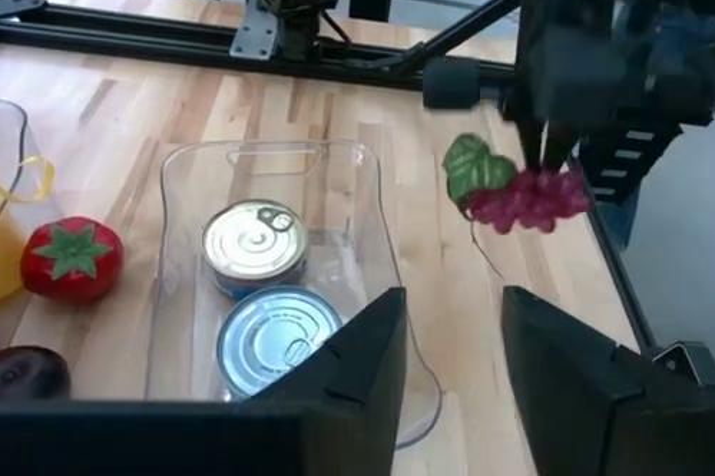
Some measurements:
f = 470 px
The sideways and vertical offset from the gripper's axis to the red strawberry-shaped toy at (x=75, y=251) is 10.5 in to the left and 3.3 in down.
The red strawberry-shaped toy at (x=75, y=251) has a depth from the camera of 13.6 in.
